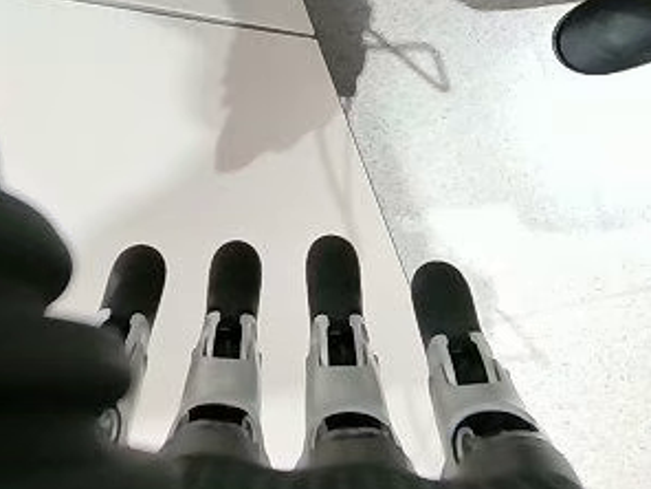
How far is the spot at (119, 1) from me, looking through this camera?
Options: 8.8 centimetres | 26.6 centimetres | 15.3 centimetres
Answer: 26.6 centimetres
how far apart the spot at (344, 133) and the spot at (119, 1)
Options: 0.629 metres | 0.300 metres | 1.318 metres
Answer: 0.300 metres
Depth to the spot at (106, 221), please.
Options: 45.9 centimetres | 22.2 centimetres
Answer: 22.2 centimetres
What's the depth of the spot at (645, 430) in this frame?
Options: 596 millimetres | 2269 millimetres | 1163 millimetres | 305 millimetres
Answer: 596 millimetres
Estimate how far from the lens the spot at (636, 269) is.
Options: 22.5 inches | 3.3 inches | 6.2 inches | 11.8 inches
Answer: 22.5 inches
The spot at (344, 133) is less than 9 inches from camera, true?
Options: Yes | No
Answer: No
